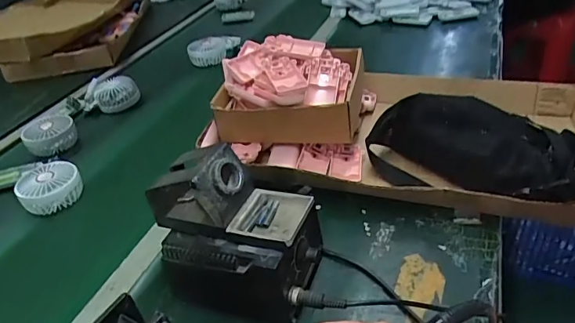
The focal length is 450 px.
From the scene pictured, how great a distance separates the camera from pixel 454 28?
1057 millimetres

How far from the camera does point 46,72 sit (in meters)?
1.127

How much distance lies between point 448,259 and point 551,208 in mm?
132

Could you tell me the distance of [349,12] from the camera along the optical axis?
1281mm

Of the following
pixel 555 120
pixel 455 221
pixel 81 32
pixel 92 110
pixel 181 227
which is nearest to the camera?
pixel 181 227

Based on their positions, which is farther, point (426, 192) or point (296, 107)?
point (296, 107)

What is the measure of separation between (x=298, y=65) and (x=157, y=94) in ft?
1.333

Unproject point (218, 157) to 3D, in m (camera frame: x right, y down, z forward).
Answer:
(-0.070, -0.004, 0.462)

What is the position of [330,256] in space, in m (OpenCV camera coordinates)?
(0.051, 0.114, 0.541)

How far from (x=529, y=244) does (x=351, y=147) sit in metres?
0.867

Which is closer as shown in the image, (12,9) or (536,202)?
(536,202)

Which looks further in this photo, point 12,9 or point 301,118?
point 12,9

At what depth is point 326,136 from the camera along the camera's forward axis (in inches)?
26.45

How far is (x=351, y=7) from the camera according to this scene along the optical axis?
1.271m

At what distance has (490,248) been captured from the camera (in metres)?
0.531

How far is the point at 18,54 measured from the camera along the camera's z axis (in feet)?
3.502

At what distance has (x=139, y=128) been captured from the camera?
97.8 centimetres

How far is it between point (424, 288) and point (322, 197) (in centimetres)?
18.9

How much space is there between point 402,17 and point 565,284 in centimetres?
90.2

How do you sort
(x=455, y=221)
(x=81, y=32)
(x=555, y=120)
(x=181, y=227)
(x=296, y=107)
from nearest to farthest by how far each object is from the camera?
1. (x=181, y=227)
2. (x=455, y=221)
3. (x=296, y=107)
4. (x=555, y=120)
5. (x=81, y=32)

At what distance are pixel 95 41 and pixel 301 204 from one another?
3.495ft

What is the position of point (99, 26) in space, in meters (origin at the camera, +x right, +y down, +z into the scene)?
(-0.528, -0.380, 1.270)

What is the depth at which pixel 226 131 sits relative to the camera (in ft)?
2.293
